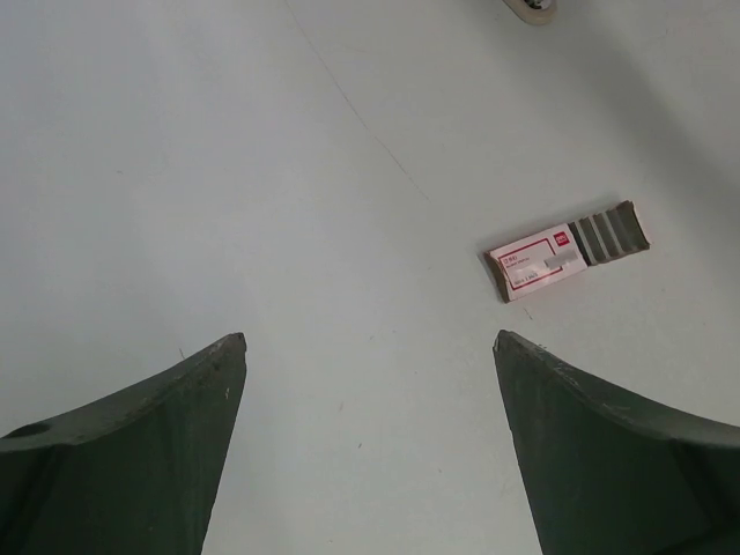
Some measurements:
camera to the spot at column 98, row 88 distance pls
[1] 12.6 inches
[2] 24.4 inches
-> 1
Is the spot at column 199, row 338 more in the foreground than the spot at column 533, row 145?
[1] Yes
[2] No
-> 1
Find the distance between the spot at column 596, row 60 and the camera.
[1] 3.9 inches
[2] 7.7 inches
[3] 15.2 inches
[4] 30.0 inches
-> 3
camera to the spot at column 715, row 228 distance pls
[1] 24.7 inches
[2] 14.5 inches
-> 2
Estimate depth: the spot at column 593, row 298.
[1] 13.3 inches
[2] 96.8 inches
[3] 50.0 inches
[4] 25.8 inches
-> 1
